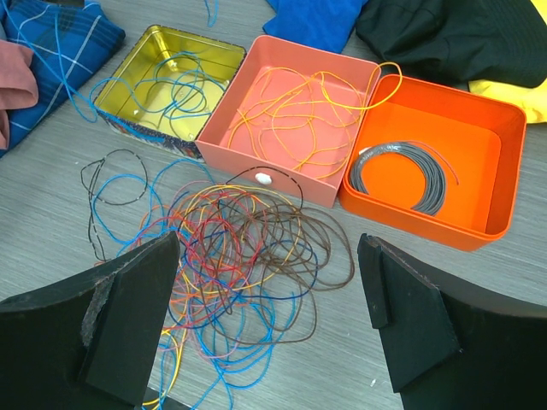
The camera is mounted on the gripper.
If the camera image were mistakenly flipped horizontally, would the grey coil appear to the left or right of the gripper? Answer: left
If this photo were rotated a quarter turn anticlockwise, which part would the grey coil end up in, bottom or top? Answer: top
